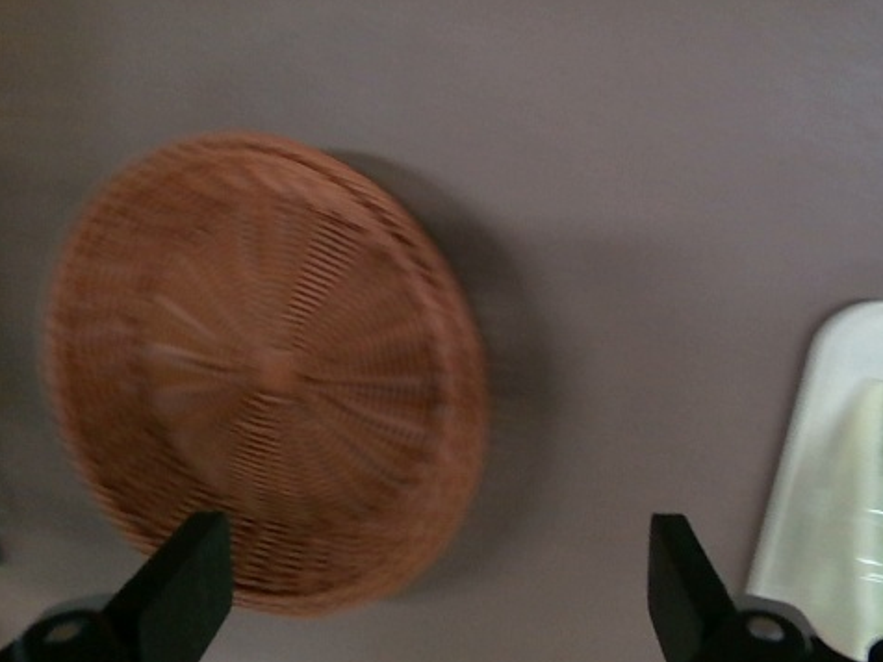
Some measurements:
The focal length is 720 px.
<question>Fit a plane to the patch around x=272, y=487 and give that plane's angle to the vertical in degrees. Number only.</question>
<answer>88</answer>
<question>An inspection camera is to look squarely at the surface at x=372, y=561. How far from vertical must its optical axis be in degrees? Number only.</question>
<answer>49</answer>
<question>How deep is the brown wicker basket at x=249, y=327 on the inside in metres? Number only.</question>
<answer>0.042</answer>
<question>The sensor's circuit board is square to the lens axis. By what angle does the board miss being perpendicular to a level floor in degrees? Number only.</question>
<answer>65</answer>
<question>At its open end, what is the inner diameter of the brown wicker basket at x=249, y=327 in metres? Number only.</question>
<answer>0.273</answer>
